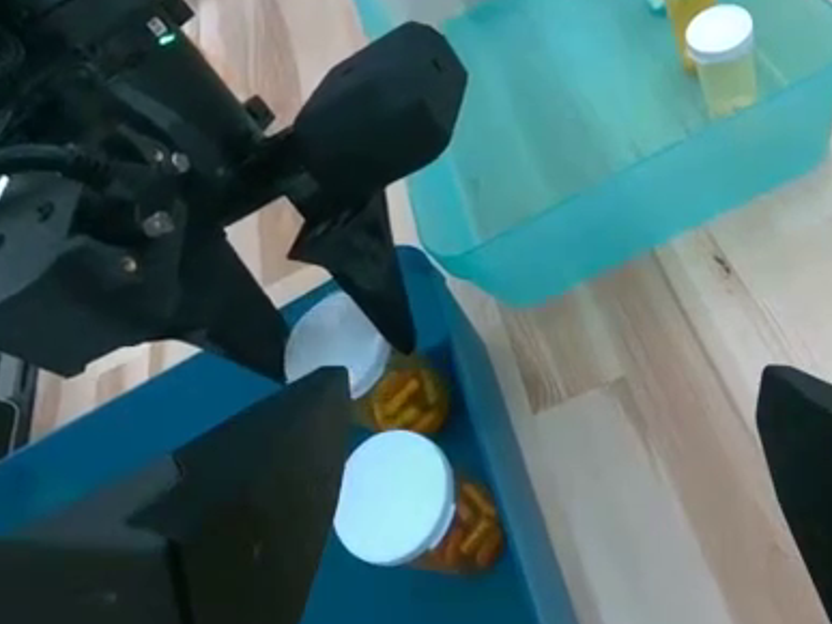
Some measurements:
Input: Putting the small bottle at pixel (723, 24) and the white cap at pixel (398, 493) in a lunchbox without changing their sideways order in the image, on which side does the small bottle at pixel (723, 24) end up: right or left?
Output: right
Input: If this image were a map with north pointing up, which of the small bottle at pixel (723, 24) or the white cap at pixel (398, 493) would lie further north?
Output: the small bottle
Input: In which direction, leftward or rightward from the camera, would a sideways sweep of the white cap at pixel (398, 493) bring it into contact with the small bottle at pixel (723, 24)?
Output: rightward
